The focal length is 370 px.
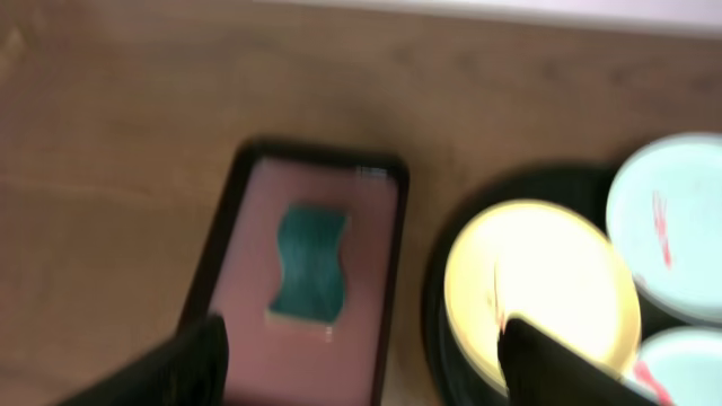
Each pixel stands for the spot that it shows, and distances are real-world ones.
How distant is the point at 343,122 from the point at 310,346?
259 millimetres

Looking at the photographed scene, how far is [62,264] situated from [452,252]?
1.344 feet

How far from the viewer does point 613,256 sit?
0.359 m

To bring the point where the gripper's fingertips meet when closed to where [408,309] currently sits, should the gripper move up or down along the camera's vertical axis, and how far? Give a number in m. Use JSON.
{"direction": "down", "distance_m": 0.072}

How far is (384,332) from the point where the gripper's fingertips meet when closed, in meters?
0.275

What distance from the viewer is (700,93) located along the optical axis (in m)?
0.462

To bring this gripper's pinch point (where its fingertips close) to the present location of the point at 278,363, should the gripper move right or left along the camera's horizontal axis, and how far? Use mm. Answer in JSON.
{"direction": "left", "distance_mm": 80}

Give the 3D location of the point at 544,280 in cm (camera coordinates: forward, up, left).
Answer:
(37.0, -7.8, -18.3)

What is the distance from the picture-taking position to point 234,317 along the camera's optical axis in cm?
35.9

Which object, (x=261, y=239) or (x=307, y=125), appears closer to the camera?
(x=261, y=239)

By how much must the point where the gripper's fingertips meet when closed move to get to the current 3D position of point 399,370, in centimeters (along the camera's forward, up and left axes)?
(24.9, -12.4, -3.5)

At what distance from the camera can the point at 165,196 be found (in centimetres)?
41.4

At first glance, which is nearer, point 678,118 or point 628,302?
point 628,302

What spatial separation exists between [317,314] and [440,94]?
0.307 metres

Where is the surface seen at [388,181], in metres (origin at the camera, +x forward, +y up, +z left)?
(0.414, 0.026, -0.028)

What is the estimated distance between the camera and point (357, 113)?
0.455 meters

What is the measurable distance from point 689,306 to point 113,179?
0.630 meters

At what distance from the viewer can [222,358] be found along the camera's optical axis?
96 mm

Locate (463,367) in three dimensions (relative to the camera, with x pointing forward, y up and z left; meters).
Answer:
(0.342, -0.153, -0.093)

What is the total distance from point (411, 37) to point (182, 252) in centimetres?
39.7

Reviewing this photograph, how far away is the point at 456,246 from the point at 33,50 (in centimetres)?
61.8

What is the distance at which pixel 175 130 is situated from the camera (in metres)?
0.448

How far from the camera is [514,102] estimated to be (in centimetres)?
46.0

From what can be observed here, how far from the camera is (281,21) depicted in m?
0.515

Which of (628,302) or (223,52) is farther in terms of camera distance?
(223,52)
